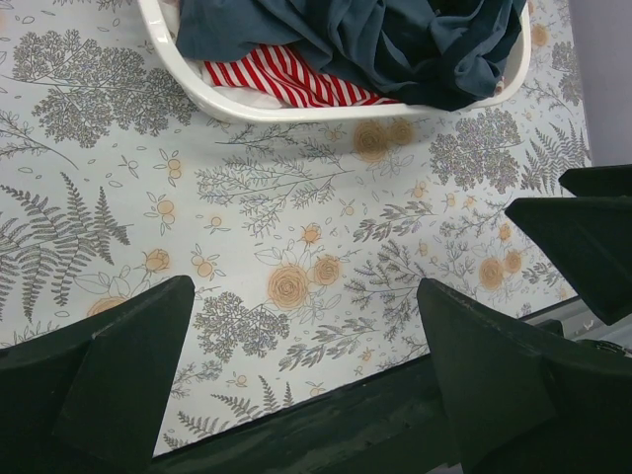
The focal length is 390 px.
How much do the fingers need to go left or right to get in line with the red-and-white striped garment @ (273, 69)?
2.9 centimetres left

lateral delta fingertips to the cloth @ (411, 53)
8.4 centimetres right

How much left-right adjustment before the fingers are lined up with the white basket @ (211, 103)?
6.2 centimetres left

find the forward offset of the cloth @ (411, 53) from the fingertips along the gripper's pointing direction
23.8 centimetres

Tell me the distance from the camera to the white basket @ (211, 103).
25.0 centimetres

